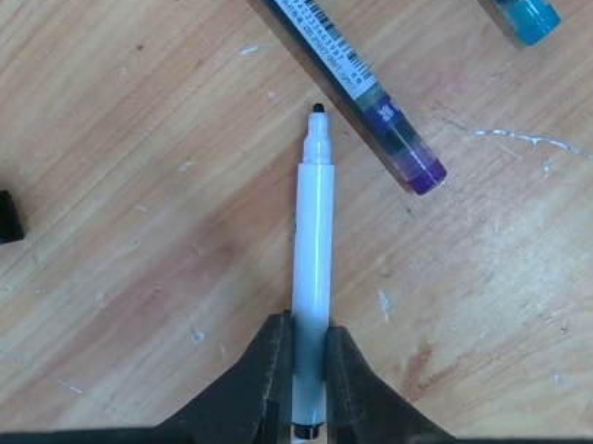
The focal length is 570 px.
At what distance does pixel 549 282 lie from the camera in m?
0.15

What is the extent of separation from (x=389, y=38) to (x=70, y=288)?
0.338 ft

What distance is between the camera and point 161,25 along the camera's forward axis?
5.65 inches

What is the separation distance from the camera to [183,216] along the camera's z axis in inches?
5.80

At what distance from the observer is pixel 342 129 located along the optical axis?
0.15m

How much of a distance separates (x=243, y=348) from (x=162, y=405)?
27mm

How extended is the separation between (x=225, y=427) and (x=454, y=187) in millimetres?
93

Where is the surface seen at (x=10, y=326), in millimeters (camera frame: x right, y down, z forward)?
(-75, 27, 149)

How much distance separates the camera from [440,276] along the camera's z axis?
0.490ft

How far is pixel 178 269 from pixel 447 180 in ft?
0.24

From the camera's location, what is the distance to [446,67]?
5.70 inches

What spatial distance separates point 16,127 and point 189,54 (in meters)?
0.05

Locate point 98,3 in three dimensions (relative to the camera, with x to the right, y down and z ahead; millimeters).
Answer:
(-48, -53, 143)

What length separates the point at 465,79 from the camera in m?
0.14

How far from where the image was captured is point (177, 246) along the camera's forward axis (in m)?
0.15

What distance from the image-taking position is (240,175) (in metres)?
0.15

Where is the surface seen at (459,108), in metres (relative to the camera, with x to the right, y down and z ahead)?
(0.041, -0.029, 0.146)
